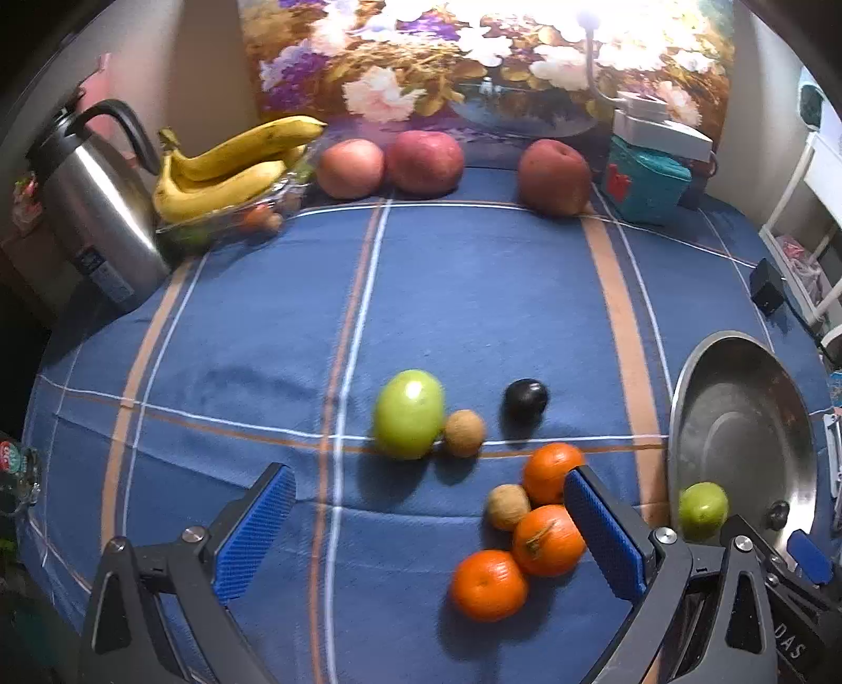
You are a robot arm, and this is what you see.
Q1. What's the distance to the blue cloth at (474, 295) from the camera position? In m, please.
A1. Depth: 0.233 metres.

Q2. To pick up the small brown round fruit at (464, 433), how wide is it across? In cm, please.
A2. That'd be about 2.4 centimetres.

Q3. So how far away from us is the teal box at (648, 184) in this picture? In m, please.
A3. Its depth is about 0.228 metres.

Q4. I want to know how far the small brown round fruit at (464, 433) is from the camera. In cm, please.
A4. Maybe 17.0 centimetres.

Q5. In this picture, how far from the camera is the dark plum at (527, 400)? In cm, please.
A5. The camera is 17.8 centimetres from the dark plum at (527, 400).

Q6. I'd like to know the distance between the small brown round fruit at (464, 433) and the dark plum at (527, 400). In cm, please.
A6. Close to 4.1 centimetres.

